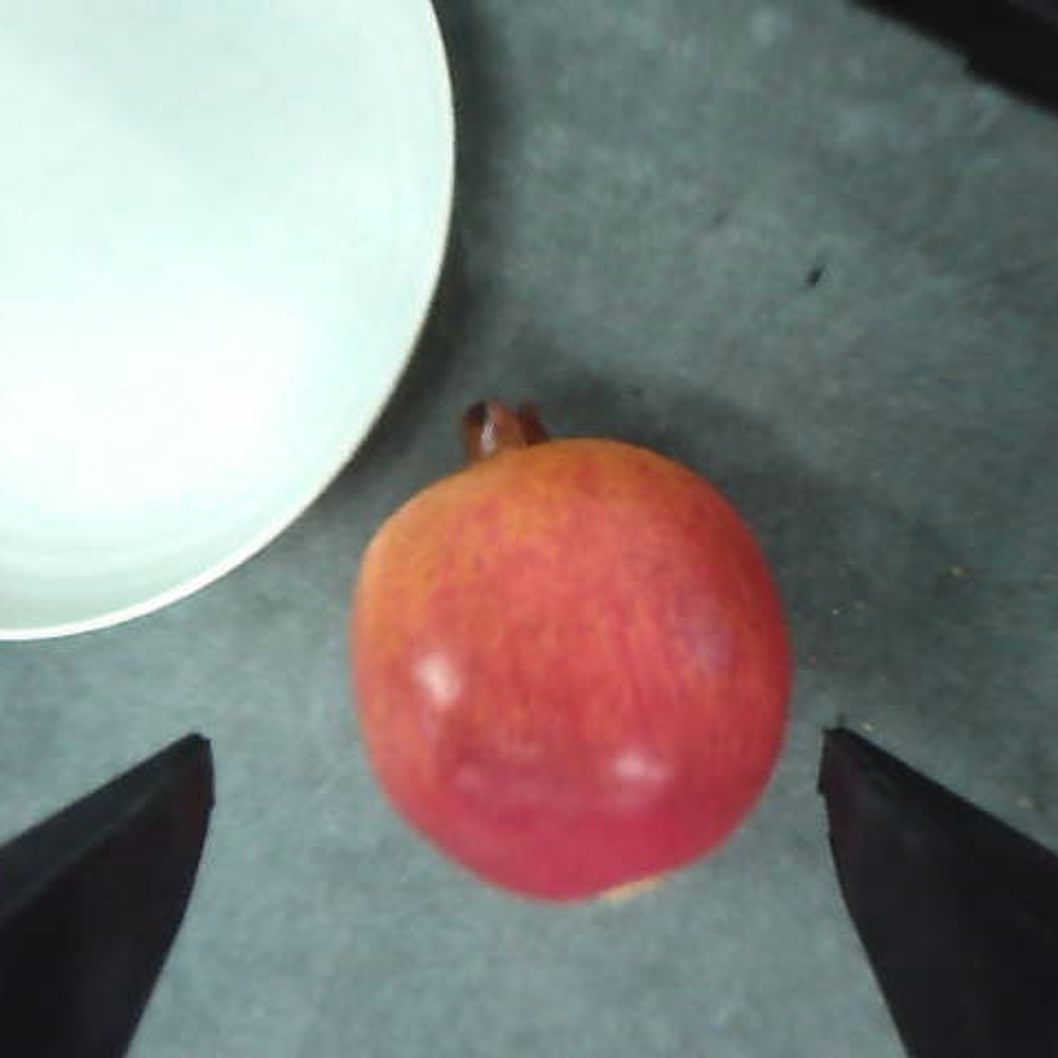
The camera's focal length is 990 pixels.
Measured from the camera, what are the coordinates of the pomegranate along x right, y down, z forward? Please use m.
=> (0.008, 0.020, 0.145)
